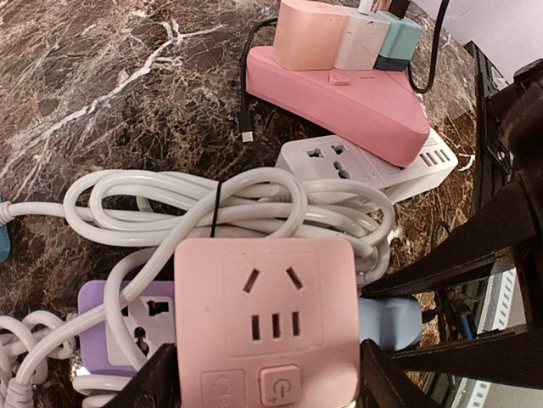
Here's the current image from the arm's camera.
### Find the left/right offset of the light blue plug located at (391, 322) relative to the tips of the gripper.
right: 5.0 cm

### Ignoring left-right and up-down, how far ahead of the fingers along the gripper's axis is the light blue plug located at (391, 322)?
1.6 cm

